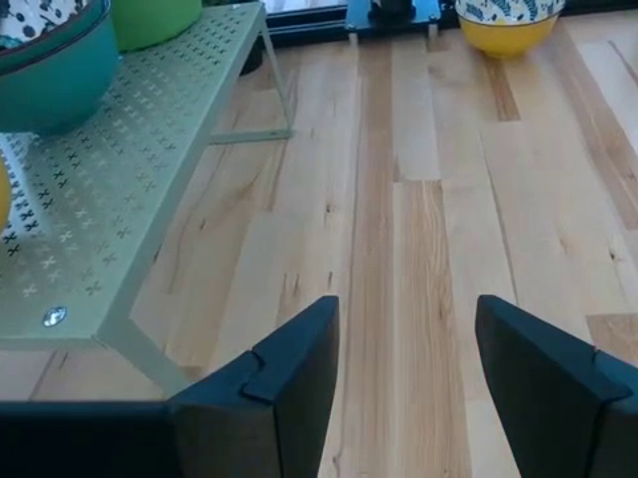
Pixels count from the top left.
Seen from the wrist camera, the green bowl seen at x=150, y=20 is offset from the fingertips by 6.9 inches left.
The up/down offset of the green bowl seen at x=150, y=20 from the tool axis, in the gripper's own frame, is 4.1 inches up.
